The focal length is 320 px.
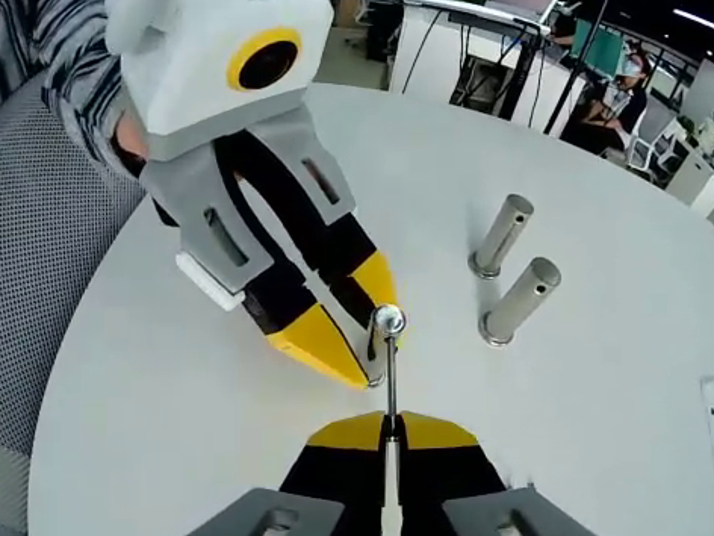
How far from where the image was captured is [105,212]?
21.5cm

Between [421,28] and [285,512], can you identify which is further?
[421,28]

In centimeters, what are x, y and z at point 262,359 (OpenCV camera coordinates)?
(-5.3, 5.0, 16.7)

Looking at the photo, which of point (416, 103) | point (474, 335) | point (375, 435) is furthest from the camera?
point (416, 103)

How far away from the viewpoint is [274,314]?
0.118 meters

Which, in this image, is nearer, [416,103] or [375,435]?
[375,435]

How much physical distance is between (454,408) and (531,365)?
0.213ft

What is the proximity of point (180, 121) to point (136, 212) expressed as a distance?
192 millimetres

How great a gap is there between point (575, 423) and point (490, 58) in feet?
6.570

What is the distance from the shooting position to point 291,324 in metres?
0.120

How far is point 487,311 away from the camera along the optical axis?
0.204 meters

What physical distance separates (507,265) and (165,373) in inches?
9.84

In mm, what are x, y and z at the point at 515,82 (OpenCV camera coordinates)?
(366, -443, 598)

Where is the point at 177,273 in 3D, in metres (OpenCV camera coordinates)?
(-0.123, 0.003, 0.194)

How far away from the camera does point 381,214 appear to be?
25.2 centimetres

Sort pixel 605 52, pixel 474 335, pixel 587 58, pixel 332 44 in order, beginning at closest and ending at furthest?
pixel 474 335, pixel 605 52, pixel 587 58, pixel 332 44

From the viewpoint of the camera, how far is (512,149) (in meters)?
0.372

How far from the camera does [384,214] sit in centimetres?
25.2

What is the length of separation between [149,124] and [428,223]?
0.698 ft

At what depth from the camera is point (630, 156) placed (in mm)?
1547

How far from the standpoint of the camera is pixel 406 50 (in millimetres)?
1627

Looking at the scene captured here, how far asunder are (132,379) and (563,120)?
7.529ft

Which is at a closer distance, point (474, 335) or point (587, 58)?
point (474, 335)
